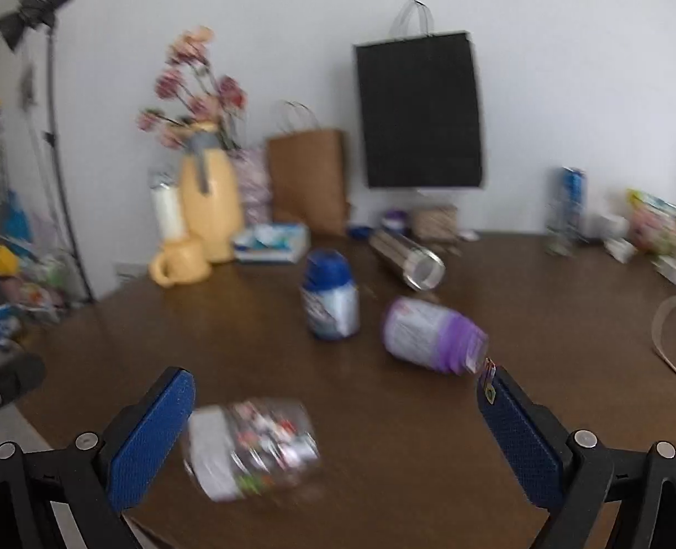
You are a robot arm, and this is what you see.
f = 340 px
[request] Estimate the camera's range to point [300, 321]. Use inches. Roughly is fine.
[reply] 18
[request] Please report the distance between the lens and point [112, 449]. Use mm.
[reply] 61
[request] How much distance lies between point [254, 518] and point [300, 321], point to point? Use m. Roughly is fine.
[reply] 0.29
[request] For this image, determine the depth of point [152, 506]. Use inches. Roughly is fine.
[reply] 8
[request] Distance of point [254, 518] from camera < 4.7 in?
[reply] No.
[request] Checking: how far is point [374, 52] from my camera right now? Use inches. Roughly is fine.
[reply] 23
